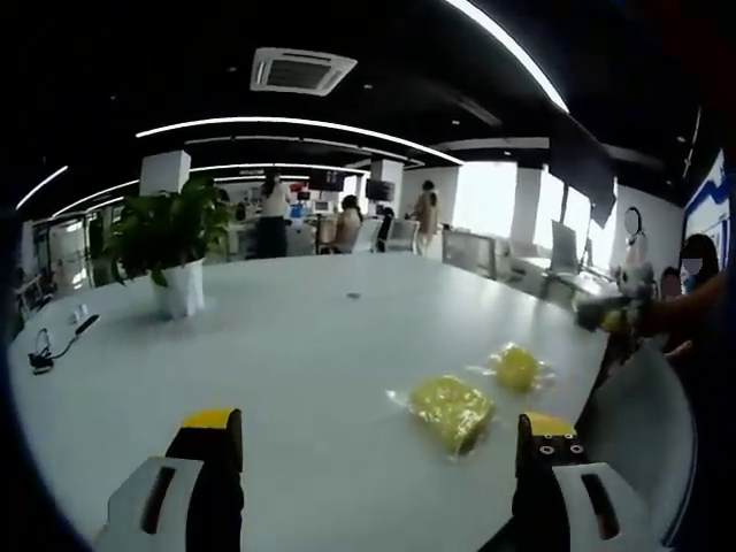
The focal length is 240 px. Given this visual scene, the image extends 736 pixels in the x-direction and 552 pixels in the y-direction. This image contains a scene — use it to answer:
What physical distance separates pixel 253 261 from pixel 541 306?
1.10m

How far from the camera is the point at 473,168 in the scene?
12.962ft

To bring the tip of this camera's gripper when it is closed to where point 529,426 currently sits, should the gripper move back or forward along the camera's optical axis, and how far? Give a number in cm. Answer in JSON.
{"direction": "back", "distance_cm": 4.1}

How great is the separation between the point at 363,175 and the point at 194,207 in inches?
207.24

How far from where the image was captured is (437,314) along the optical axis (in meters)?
0.58

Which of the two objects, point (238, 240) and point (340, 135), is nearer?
point (238, 240)

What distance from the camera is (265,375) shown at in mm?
319

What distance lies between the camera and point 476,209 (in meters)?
4.02

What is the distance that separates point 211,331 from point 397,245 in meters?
2.77

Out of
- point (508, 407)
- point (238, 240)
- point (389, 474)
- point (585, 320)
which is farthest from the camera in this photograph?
point (238, 240)

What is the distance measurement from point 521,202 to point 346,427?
4136 mm

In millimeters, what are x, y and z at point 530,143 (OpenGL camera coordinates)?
(2204, 2222, -2530)

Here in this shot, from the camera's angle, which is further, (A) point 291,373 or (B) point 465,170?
(B) point 465,170

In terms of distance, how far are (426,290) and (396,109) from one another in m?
3.53

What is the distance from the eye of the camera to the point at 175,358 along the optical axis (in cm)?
29.8

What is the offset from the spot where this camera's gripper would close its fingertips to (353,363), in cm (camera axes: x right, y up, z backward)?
(-4.0, -6.0, -25.3)

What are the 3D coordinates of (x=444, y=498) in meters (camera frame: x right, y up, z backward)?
(0.063, -0.200, -0.170)

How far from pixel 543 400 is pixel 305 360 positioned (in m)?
0.39

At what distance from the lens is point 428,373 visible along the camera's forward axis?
14.55 inches

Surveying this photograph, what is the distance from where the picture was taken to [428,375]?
365 mm

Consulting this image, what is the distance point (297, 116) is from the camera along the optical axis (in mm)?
3068

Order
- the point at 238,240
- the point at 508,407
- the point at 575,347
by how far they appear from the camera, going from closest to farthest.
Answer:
the point at 508,407 → the point at 575,347 → the point at 238,240

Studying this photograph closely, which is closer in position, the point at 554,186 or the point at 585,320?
the point at 585,320

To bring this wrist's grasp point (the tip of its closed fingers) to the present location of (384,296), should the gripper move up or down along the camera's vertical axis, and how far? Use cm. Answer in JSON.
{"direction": "up", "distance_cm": 4.7}

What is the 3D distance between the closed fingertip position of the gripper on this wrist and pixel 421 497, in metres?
0.16

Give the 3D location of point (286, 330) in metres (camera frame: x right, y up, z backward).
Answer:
(-0.181, -0.069, -0.447)

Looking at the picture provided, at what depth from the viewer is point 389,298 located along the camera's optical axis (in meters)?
0.66
